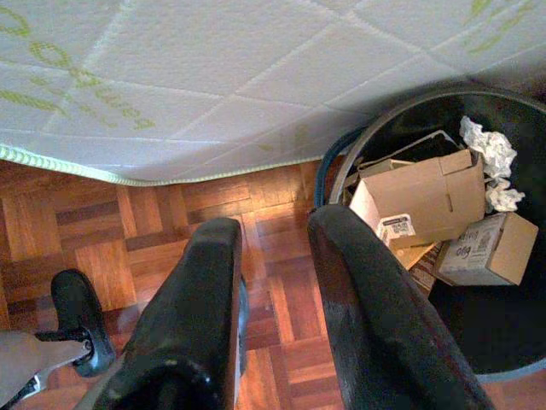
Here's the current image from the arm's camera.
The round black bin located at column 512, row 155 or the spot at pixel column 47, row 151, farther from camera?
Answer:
round black bin located at column 512, row 155
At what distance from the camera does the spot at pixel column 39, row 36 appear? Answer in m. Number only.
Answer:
0.166
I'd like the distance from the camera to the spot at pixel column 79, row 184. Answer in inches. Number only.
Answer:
25.4
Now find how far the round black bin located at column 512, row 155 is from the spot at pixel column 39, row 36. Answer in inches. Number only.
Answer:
18.0
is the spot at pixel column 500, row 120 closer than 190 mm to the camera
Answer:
No
